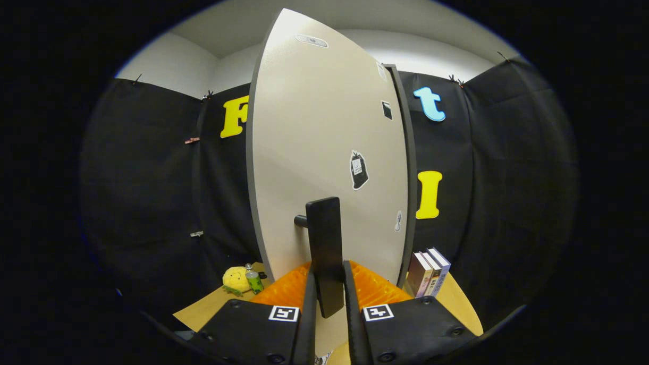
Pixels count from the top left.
In the depth comparison of the spot at [409, 162] and the spot at [248, 288], the closer one is the spot at [409, 162].
The spot at [230, 247] and the yellow plush toy @ [235, 278] differ in depth, and the closer of them is the yellow plush toy @ [235, 278].
The z-distance from the camera to the spot at [237, 104] is 83.0cm.
The distance from the yellow plush toy @ [235, 278] to the spot at [409, 162] is 78.3cm.
The picture puts the spot at [214, 286] at a depth of 75.1cm.
Measured point to point, the spot at [248, 288] and the spot at [214, 286] are 50.2cm apart.
